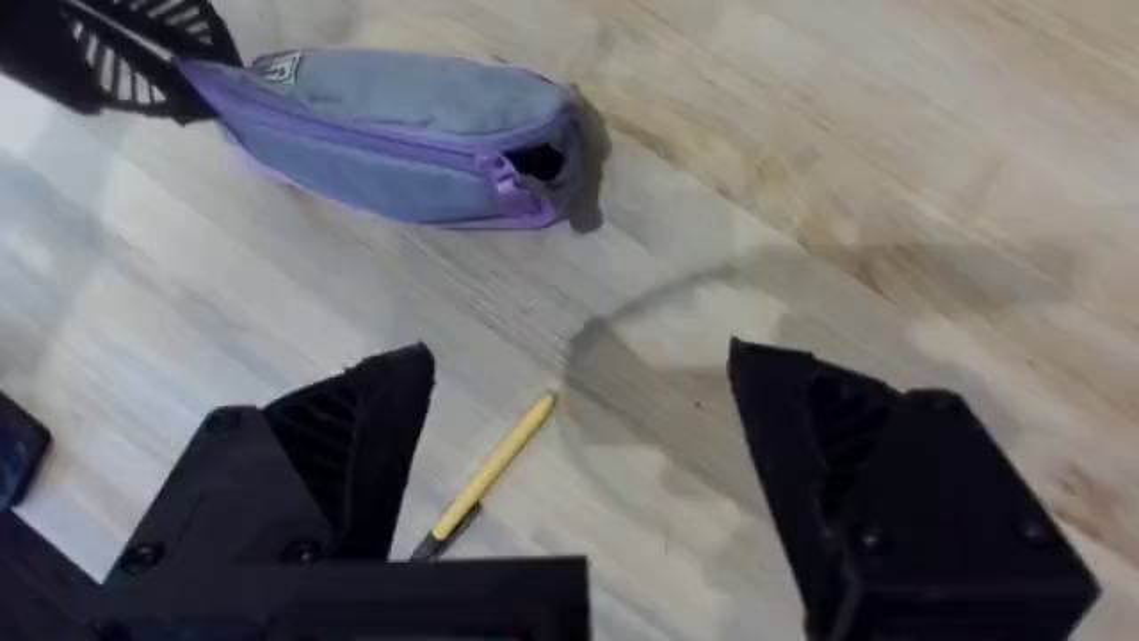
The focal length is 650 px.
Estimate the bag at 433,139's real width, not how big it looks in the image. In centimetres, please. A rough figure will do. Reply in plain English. Around 8 centimeters across.
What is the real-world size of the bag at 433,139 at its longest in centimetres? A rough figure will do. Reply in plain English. Looks like 18 centimeters.
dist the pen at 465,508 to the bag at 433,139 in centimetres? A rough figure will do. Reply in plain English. Looks like 22 centimeters.
